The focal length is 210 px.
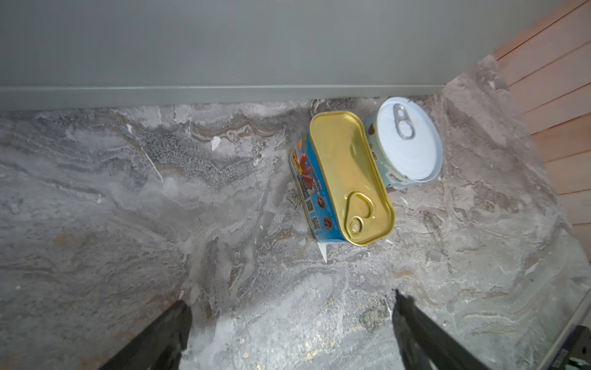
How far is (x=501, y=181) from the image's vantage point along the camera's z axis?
342 mm

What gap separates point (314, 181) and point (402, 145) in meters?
0.08

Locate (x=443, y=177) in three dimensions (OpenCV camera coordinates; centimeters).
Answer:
(21.3, -1.7, 28.6)

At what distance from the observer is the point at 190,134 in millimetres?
174

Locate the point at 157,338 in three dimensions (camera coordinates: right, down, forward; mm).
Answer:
(-46, 48, 71)

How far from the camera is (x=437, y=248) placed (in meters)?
0.25

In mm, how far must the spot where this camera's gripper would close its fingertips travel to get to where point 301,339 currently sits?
97

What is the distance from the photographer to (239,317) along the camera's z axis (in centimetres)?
15.6

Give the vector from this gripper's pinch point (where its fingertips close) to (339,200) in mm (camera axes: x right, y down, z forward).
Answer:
(38, -44, 62)

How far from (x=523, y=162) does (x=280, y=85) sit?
0.49m

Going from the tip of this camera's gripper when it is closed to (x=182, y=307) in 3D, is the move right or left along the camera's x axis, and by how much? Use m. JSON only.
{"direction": "left", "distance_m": 0.045}

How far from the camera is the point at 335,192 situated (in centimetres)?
15.6

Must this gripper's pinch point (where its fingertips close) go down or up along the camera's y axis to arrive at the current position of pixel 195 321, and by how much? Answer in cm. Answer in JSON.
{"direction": "down", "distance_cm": 3.5}

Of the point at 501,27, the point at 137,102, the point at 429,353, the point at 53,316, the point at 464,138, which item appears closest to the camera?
the point at 429,353

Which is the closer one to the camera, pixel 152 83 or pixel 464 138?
pixel 152 83

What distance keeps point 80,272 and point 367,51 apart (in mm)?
266

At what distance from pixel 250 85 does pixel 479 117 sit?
1.364ft

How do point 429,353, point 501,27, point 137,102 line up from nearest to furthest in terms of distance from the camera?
point 429,353
point 137,102
point 501,27

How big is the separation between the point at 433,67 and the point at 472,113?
0.592 ft

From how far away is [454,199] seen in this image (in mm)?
284

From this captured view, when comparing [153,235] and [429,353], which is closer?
[429,353]

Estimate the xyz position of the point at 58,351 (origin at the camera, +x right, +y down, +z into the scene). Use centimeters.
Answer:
(-13.3, 8.6, 11.8)

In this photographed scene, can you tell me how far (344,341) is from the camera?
18.1cm

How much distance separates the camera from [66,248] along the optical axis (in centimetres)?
13.0

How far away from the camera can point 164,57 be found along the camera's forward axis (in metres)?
0.13

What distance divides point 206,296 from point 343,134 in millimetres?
157

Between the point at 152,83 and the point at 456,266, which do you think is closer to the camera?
the point at 152,83
